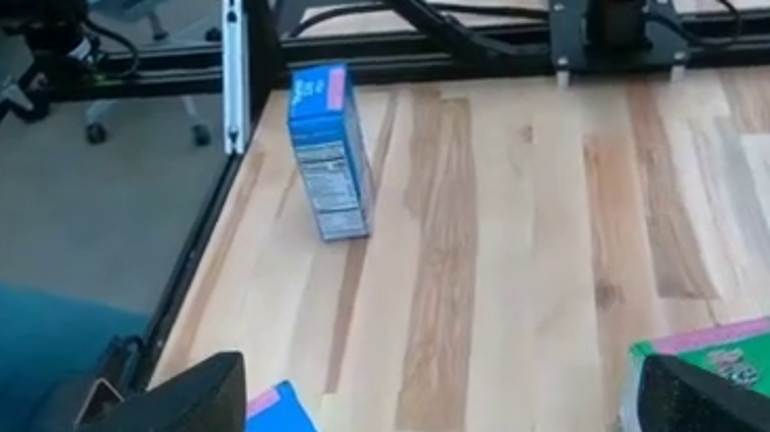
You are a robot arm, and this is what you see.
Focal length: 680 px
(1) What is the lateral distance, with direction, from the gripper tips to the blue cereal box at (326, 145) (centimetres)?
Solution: About 5.5 cm to the left.
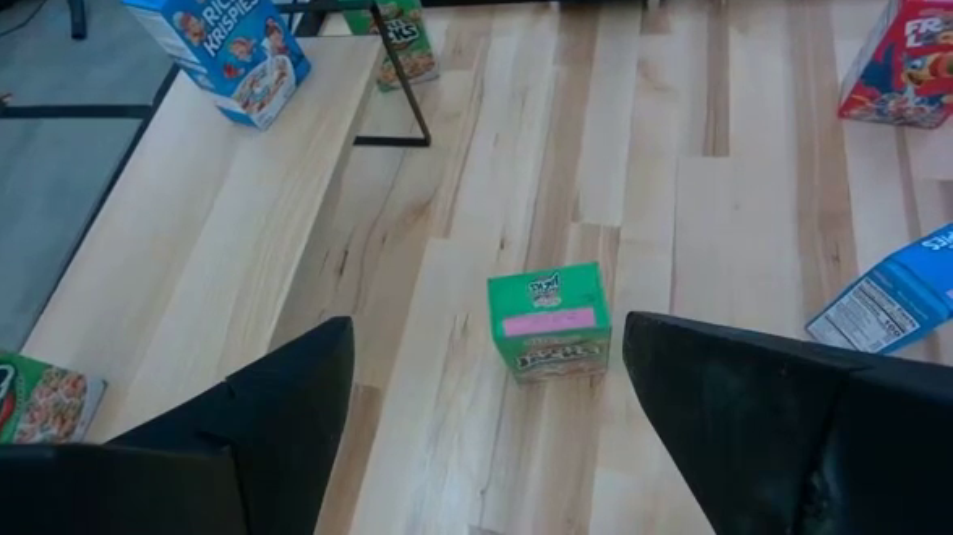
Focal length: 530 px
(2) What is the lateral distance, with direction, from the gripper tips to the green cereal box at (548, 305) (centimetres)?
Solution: About 5.7 cm to the right.
